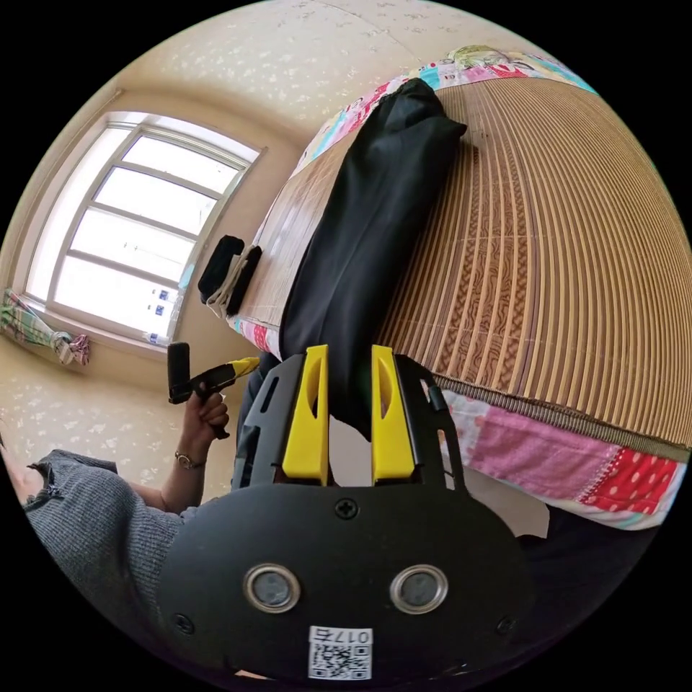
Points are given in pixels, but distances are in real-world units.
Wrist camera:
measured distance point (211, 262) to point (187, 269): 86 centimetres
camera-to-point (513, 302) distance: 13 centimetres
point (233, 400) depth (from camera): 159 centimetres
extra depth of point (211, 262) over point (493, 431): 61 centimetres
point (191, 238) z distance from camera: 120 centimetres
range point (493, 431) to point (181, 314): 186 centimetres
